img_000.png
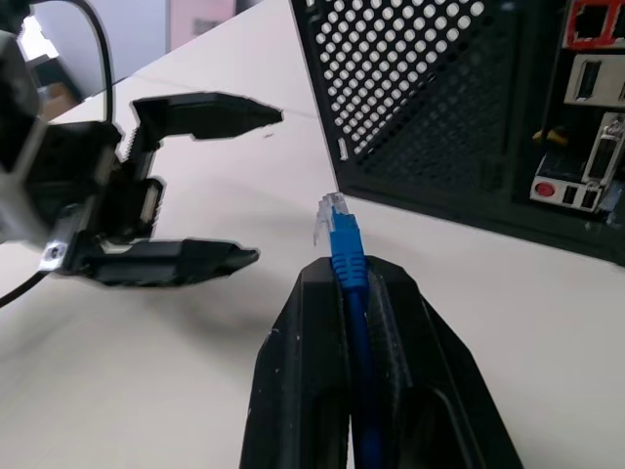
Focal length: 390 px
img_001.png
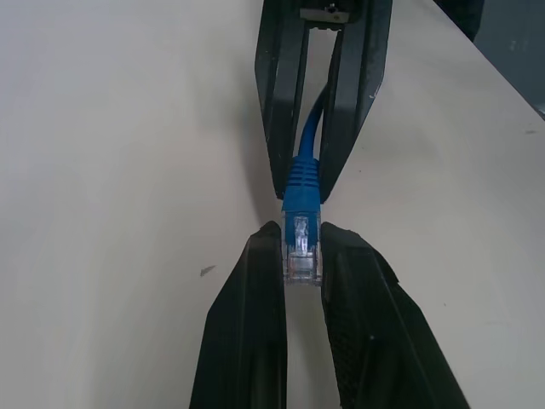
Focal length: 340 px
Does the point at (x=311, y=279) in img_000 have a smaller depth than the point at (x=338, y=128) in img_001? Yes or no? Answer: Yes
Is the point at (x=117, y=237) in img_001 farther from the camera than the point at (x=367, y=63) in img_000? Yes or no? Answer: No
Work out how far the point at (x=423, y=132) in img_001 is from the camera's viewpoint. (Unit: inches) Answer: 6.4 inches
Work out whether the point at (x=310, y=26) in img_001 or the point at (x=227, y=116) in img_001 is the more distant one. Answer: The point at (x=227, y=116) in img_001
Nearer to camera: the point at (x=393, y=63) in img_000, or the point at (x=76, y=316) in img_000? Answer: The point at (x=393, y=63) in img_000
